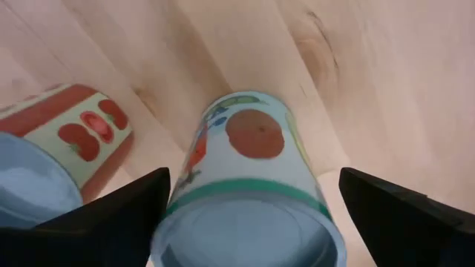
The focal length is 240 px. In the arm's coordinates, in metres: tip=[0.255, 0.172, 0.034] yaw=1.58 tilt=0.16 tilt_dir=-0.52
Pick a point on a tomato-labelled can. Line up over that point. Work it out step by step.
Tomato-labelled can: pixel (252, 170)
Spot straight below the gripper: (258, 126)
Error right in the image ≈ -0.003 m
Error up in the image ≈ 0.020 m, ignoring height (the point only appears below the landing spot because of the viewpoint)
Image right, in the arm's axes = (cos(yaw), sin(yaw)) = (cos(1.58), sin(1.58)) = (-0.009, 1.000)
Image up, in the arm's axes = (-sin(yaw), cos(yaw)) = (-1.000, -0.009)
Move = error right * image right + error up * image up = -0.003 * (-0.009, 1.000) + 0.020 * (-1.000, -0.009) = (-0.020, -0.003) m
Target = tip + move = (0.255, 0.172) + (-0.020, -0.003) = (0.235, 0.169) m
Distance to move = sqrt((-0.020)^2 + (-0.003)^2) = 0.02022 m
Lined up before moving (within 0.02 m)? 0.02022 >= 0.02, so no
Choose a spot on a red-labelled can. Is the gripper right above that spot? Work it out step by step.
Red-labelled can: pixel (60, 141)
Spot straight below the gripper: (258, 126)
Error right in the image ≈ -0.086 m
Error up in the image ≈ 0.016 m, ignoring height (the point only appears below the landing spot because of the viewpoint)
Image right, in the arm's axes = (cos(yaw), sin(yaw)) = (cos(1.58), sin(1.58)) = (-0.009, 1.000)
Image up, in the arm's axes = (-sin(yaw), cos(yaw)) = (-1.000, -0.009)
Move = error right * image right + error up * image up = -0.086 * (-0.009, 1.000) + 0.016 * (-1.000, -0.009) = (-0.015, -0.086) m
Target = tip + move = (0.255, 0.172) + (-0.015, -0.086) = (0.240, 0.086) m
Distance to move = sqrt((-0.015)^2 + (-0.086)^2) = 0.087 m
Lined up (within 0.02 m)? 0.087 >= 0.02, so no
